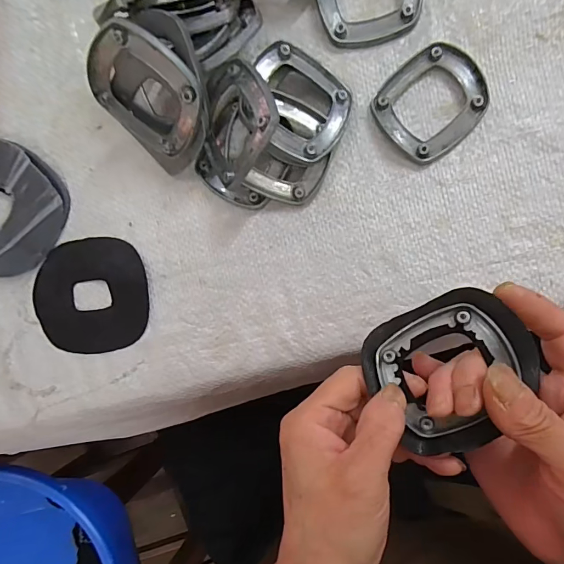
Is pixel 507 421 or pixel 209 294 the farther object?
pixel 209 294

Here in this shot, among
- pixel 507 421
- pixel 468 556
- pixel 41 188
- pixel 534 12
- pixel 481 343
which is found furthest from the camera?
pixel 41 188

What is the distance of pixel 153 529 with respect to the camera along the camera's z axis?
97.0cm

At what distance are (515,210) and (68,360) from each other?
0.31 meters

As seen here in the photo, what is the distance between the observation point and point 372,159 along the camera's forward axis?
10.40 inches

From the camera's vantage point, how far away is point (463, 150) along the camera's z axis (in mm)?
256

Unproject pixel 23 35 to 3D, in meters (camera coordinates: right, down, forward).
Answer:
(-0.169, -0.158, 0.307)

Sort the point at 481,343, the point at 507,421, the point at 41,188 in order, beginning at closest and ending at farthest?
the point at 507,421 < the point at 481,343 < the point at 41,188

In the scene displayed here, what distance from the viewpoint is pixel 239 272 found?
27.1cm

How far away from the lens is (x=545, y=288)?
238 millimetres

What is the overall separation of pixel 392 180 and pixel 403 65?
6.8 cm

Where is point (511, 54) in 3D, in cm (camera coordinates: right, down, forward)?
(13.7, -13.1, 25.4)

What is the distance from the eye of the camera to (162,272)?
11.02 inches

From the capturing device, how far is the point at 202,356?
0.27 meters

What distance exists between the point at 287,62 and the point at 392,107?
0.220 feet

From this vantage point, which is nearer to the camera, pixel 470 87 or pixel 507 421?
pixel 507 421

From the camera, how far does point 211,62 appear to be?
250mm

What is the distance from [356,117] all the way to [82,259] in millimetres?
204

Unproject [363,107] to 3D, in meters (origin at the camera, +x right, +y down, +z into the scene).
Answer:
(0.052, -0.104, 0.268)

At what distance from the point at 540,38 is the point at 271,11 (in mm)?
162

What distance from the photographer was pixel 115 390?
0.908 ft

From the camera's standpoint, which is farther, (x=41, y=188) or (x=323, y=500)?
(x=41, y=188)

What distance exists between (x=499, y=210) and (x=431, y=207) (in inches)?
1.58
